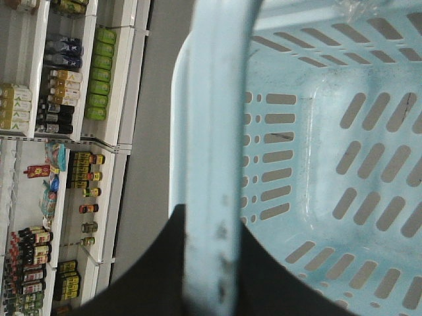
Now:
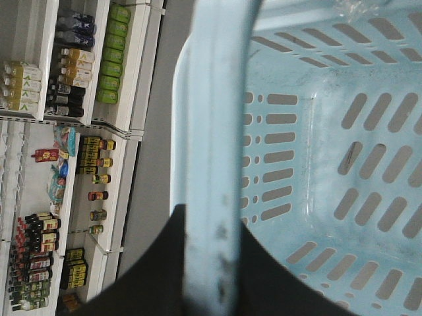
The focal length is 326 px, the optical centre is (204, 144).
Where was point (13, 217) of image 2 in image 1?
[7, 231]
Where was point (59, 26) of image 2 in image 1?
[47, 50]
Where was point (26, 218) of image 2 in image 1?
[19, 232]
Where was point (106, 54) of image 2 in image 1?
[94, 73]
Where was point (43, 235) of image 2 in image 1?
[36, 248]
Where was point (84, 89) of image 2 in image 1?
[73, 107]
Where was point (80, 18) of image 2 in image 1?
[68, 41]
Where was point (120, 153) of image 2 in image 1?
[109, 167]
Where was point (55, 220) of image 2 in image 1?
[47, 233]
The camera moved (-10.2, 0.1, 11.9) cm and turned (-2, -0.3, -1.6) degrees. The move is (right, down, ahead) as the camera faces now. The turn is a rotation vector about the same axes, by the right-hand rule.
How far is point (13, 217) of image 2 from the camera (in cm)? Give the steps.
Same point in image 1: (7, 231)
Lens distortion: small
Without the rotation = (7, 231) rotated by (2, 0.3, 1.6) degrees = (9, 213)
Parallax in x = 9 - 13 = -4 px, too small to triangulate
Estimated depth ≈ 238.8 cm
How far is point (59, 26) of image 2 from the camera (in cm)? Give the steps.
Same point in image 1: (47, 50)
Lens distortion: small
Without the rotation = (47, 50) rotated by (2, 0.3, 1.6) degrees = (50, 33)
Parallax in x = 50 - 59 = -9 px, too small to triangulate
Estimated depth ≈ 207.4 cm
